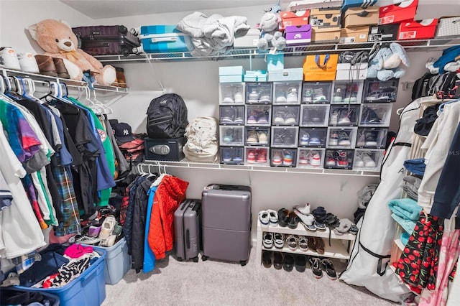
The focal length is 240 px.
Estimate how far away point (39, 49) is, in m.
2.064
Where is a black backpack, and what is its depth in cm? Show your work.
Position in the image: (167, 117)
Endpoints: (159, 137), (175, 94)
Size in the image = √((175 − 159)² + (137 − 94)²) = 46 px
True size ≈ 43.9 cm
Distance = focal length × true size / size in the image = 240 × 43.9 / 46 = 229.0 cm
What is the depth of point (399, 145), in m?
1.893
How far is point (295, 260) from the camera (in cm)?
239.7
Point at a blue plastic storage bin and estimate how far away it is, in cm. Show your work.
Position in the image: (116, 261)
Endpoints: (112, 284), (123, 237)
Size in the image = √((123 − 112)² + (284 − 237)²) = 48 px
True size ≈ 43.5 cm
Distance = focal length × true size / size in the image = 240 × 43.5 / 48 = 217.5 cm
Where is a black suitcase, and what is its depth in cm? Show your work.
Position in the image: (226, 223)
Endpoints: (225, 184), (228, 260)
Size in the image = √((228 − 225)² + (260 − 184)²) = 76 px
True size ≈ 73.3 cm
Distance = focal length × true size / size in the image = 240 × 73.3 / 76 = 231.5 cm
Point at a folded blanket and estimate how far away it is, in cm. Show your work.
Position in the image: (213, 31)
Endpoints: (176, 28), (246, 31)
Size in the image = √((246 − 176)² + (31 − 28)²) = 70 px
True size ≈ 58.6 cm
Distance = focal length × true size / size in the image = 240 × 58.6 / 70 = 200.9 cm
